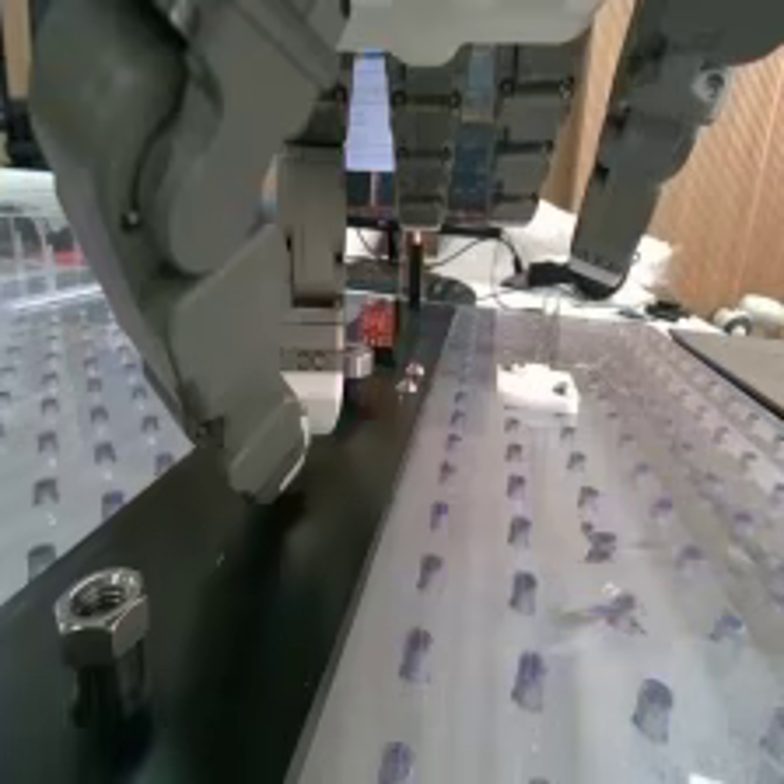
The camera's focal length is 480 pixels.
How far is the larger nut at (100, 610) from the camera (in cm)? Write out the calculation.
Actual size ≈ 1.3 cm
Opposite edges: (94, 576), (111, 661)
Apparent size = sqrt((111 - 94)^2 + (661 - 576)^2) = 87 px
Distance = focal length * actual size / apparent size = 480 * 1.3 / 87 = 7.2 cm
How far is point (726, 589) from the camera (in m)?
0.126
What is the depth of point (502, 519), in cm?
14.8
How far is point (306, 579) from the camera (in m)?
0.110
